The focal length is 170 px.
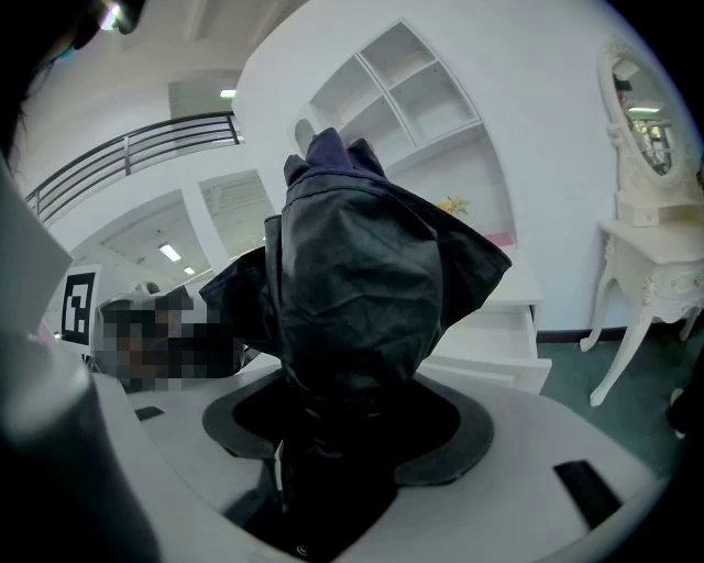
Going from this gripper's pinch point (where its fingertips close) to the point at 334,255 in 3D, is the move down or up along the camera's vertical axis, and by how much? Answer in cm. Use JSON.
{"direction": "up", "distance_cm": 6.5}

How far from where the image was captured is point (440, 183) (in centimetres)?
76.3

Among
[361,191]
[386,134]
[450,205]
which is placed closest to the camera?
[361,191]

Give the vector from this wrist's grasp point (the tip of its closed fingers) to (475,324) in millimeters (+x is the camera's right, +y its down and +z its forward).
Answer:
(423, 91, 358)

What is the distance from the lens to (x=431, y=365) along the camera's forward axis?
351 millimetres

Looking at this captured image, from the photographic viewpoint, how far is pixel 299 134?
877 mm

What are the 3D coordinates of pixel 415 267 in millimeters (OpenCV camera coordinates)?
(32, -7, 79)

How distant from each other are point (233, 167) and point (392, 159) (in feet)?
6.406

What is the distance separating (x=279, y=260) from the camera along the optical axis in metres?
0.088

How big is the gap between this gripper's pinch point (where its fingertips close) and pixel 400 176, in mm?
1079

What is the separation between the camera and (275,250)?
0.089 metres

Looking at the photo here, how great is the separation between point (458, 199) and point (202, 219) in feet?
7.364

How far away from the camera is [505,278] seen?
403 mm

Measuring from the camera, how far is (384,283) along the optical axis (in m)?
0.077

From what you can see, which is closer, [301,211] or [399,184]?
[301,211]

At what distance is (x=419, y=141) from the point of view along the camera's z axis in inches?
21.99

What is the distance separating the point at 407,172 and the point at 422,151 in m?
0.257

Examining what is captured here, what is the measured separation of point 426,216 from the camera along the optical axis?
0.083 m

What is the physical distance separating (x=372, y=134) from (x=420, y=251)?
117.3cm

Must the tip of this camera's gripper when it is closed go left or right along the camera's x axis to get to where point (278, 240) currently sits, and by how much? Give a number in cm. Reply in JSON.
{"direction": "left", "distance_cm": 3.4}

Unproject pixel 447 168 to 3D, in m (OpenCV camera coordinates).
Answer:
(0.511, -0.594, 0.702)

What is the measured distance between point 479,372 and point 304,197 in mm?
418

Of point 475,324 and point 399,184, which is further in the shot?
point 399,184

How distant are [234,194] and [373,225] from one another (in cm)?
269.2

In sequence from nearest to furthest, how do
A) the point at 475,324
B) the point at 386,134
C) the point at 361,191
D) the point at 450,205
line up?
1. the point at 361,191
2. the point at 475,324
3. the point at 450,205
4. the point at 386,134

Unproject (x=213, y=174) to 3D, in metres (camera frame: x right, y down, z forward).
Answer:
(-1.595, -1.259, 1.418)

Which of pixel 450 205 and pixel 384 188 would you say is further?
pixel 450 205
